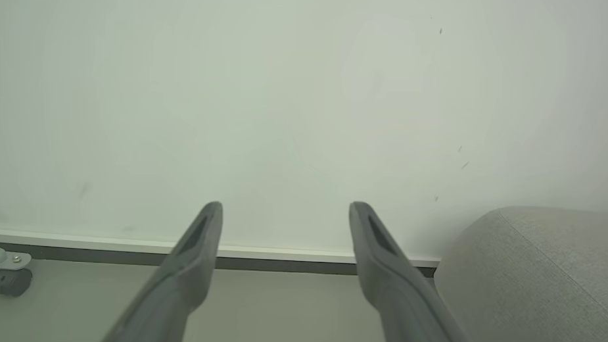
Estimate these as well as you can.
Operator: Tell me which of the spot at pixel 23,17 and the spot at pixel 335,298 sits nearer to the lens. Answer in JSON.
Robot: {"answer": "spot at pixel 23,17"}
Operator: Tell me which of the spot at pixel 231,62 and the spot at pixel 93,259 sits nearer to the lens. Answer in JSON.
Robot: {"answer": "spot at pixel 231,62"}
Operator: What's the distance to the spot at pixel 208,25 from the camera position in centimeters? Answer in JSON.
Robot: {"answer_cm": 49.5}
Operator: In the actual world, the spot at pixel 208,25 is how far from the spot at pixel 231,62 in centimeters? Answer in JSON.
Robot: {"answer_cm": 6.1}
Operator: what depth is the spot at pixel 541,229 at
Measure in centimeters. Answer in JSON.
Robot: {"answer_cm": 56.1}
Operator: What is the true 3D distance from the spot at pixel 335,298 to the spot at pixel 541,229 in centimeters? Answer in JSON.
Robot: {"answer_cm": 43.0}
Operator: I want to know how far the spot at pixel 12,237 is from the camera. Measure in centimeters. Answer in JSON.
Robot: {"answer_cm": 56.5}
